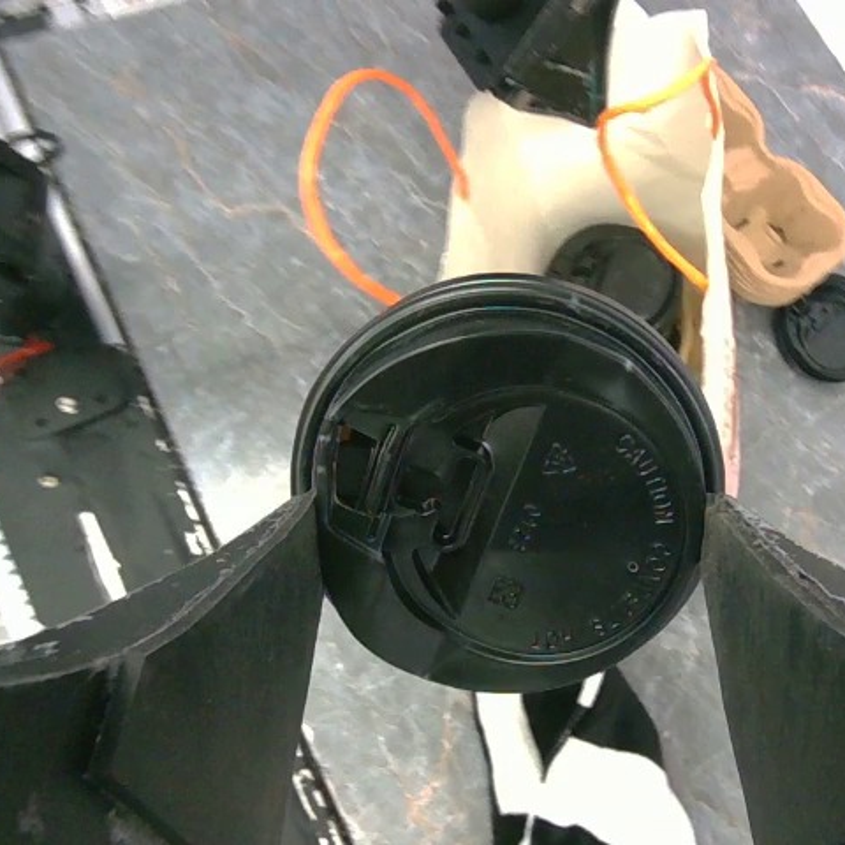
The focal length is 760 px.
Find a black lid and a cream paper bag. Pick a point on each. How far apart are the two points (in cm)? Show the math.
Black lid: at (507, 462), depth ≈ 14.4 cm
Cream paper bag: at (544, 194), depth ≈ 43.9 cm
Gap across the image ≈ 14.1 cm
Depth gap = 43.9 - 14.4 = 29.5 cm
Straight-line distance = sqrt(gap across the image^2 + depth gap^2) = sqrt(14.1^2 + 29.5^2) = 32.7 cm
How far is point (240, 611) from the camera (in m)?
0.10
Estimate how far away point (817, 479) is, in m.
0.62
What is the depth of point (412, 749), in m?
0.51
